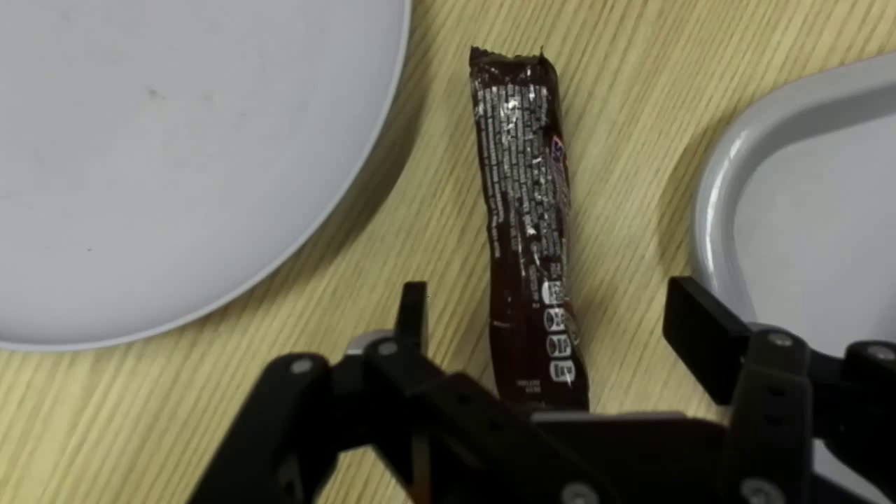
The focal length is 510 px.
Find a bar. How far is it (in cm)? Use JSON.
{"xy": [529, 228], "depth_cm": 16.9}
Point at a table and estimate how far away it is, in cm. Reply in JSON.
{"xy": [622, 176], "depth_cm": 19.9}
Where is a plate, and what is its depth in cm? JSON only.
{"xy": [189, 153], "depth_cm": 20.1}
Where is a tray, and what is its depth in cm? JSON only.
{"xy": [819, 231], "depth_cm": 19.7}
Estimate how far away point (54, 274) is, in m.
0.196
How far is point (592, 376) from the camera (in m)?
0.195
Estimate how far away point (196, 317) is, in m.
0.186
